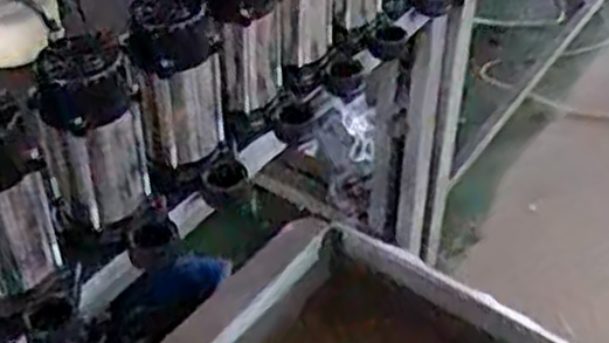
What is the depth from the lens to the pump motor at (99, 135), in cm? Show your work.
Opposite edges: (82, 34), (139, 268)
Real size across the line of sight ≈ 26.0 cm
Size in the image = √((139 − 82)² + (268 − 34)²) = 241 px
Focal length ≈ 850 px
Depth = focal length × real size ÷ size in the image = 850 × 26.0 ÷ 241 = 91.7 cm
